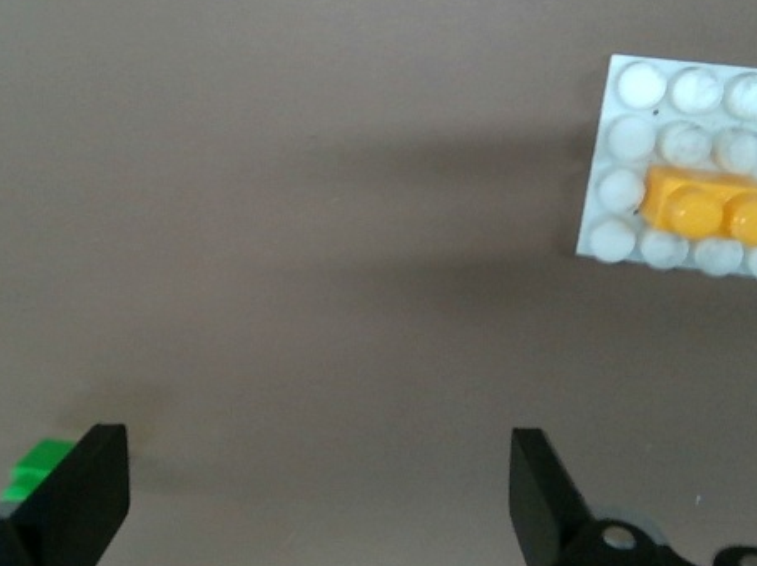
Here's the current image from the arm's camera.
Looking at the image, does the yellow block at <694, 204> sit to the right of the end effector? yes
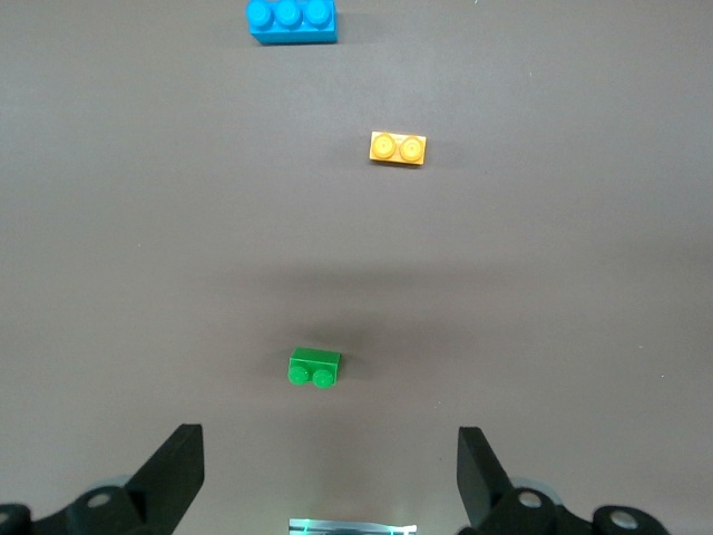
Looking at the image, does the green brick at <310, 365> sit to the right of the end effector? no
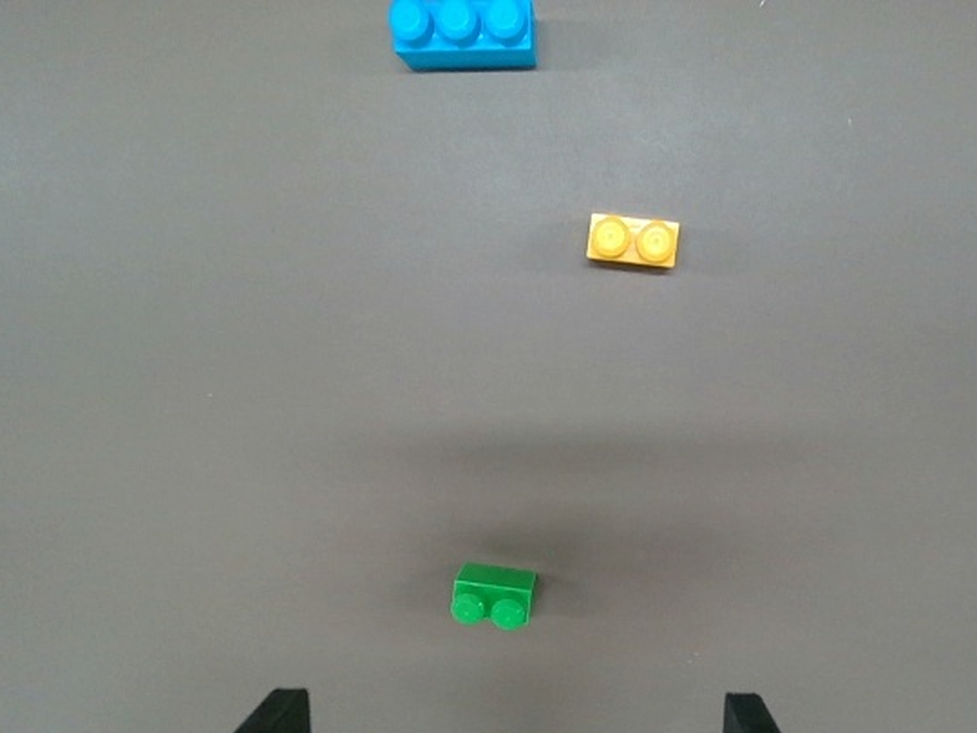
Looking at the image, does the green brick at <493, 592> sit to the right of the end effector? no
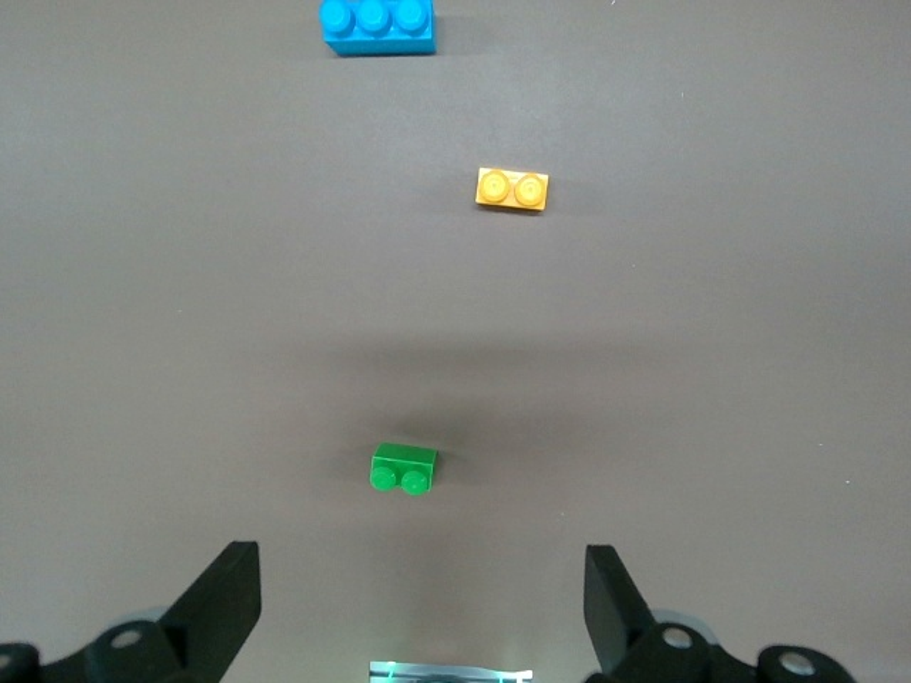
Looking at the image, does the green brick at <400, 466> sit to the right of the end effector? no
